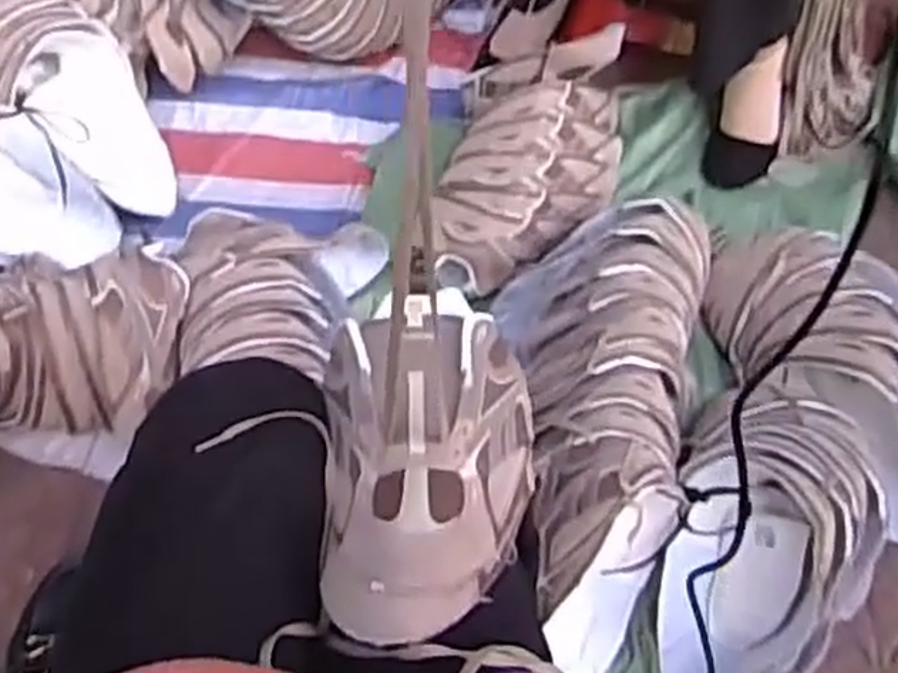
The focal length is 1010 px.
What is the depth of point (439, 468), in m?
0.657
